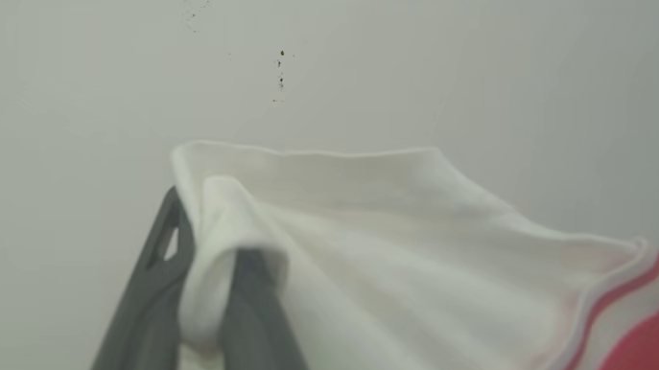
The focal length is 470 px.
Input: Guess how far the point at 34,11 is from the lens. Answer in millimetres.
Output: 389 millimetres
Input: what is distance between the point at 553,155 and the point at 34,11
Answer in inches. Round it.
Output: 22 inches
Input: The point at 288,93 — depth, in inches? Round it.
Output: 18 inches
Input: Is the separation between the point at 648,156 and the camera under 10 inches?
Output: no
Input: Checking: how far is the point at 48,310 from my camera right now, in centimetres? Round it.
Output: 40 centimetres
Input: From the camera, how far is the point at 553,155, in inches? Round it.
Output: 22 inches
